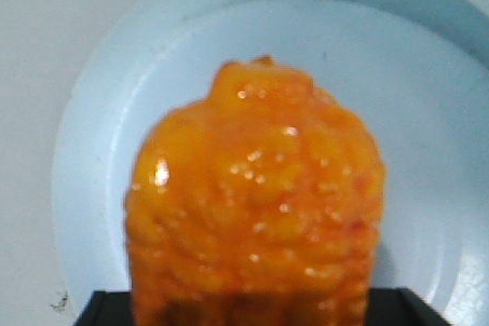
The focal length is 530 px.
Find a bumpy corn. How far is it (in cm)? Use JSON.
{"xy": [254, 199], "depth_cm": 8.0}
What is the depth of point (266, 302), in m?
0.084
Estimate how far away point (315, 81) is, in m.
0.176
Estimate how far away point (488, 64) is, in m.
0.153
